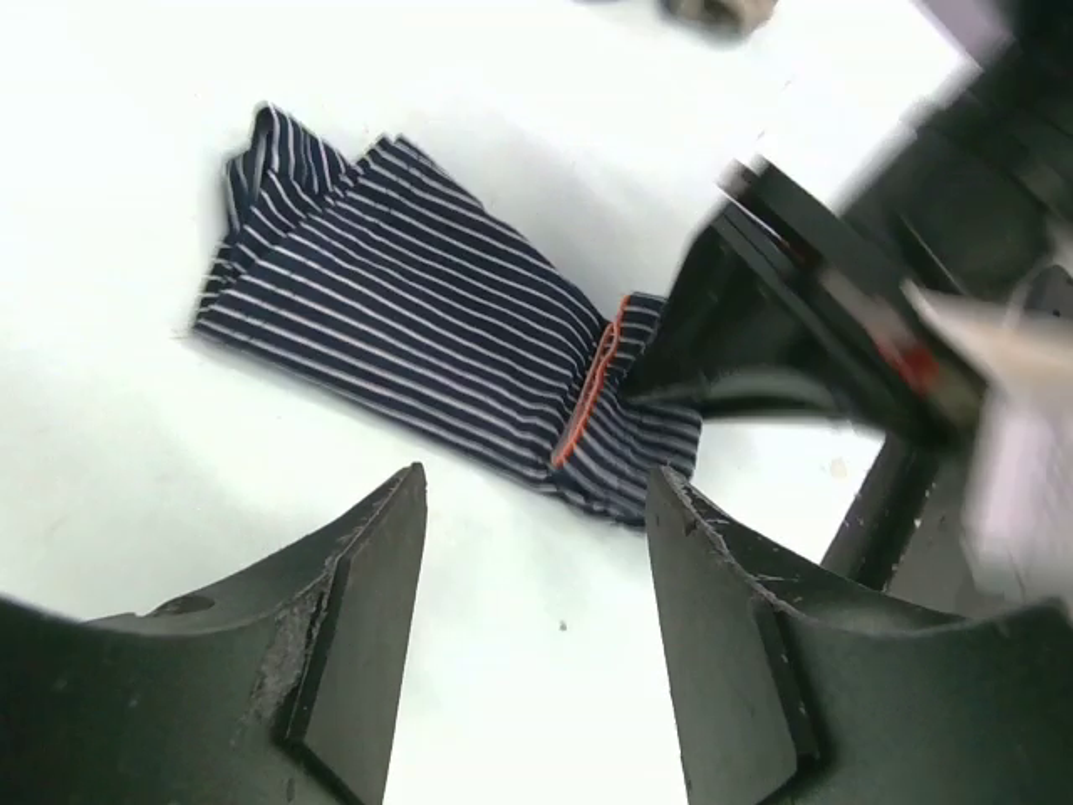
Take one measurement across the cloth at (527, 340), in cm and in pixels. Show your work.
True span ~ 20.5 cm
Endpoints: (226, 201), (699, 419)
Span in pixels = sqrt((699 - 226)**2 + (419 - 201)**2) = 521 px
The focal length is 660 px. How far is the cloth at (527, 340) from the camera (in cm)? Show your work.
Distance from the camera = focal length * true span / span in pixels = 660 * 20.5 / 521 = 26.0 cm
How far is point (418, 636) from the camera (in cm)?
22.9
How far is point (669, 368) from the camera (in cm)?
24.6
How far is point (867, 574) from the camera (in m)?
0.332
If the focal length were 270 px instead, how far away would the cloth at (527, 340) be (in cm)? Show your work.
Distance from the camera = focal length * true span / span in pixels = 270 * 20.5 / 521 = 10.6 cm
